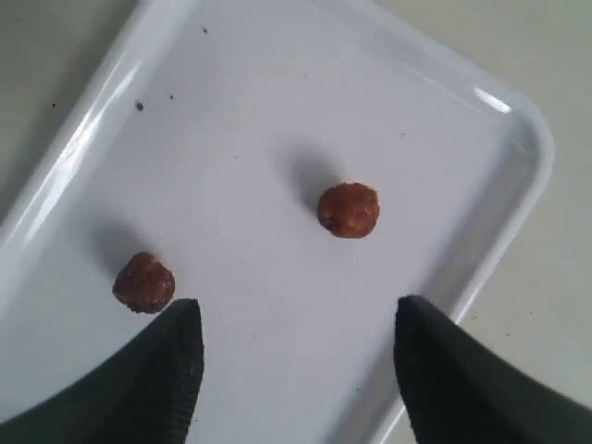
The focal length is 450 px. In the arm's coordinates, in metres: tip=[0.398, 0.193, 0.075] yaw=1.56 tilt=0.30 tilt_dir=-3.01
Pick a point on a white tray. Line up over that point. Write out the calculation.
White tray: pixel (301, 96)
Where the gripper would land: (302, 264)
Offset right in the picture: about -0.003 m
Offset up in the picture: about 0.078 m
Picture right, in the arm's axes = (cos(yaw), sin(yaw)) = (cos(1.56), sin(1.56)) = (0.011, 1.000)
Picture up, in the arm's axes = (-sin(yaw), cos(yaw)) = (-1.000, 0.011)
Move = offset right * picture right + offset up * picture up = -0.003 * (0.011, 1.000) + 0.078 * (-1.000, 0.011) = (-0.078, -0.002) m
Target = tip + move = (0.398, 0.193) + (-0.078, -0.002) = (0.320, 0.191) m
Length of the move = sqrt((-0.078)^2 + (-0.002)^2) = 0.078 m
Lined up before the move (within 0.02 m)? 0.078 >= 0.02, so no
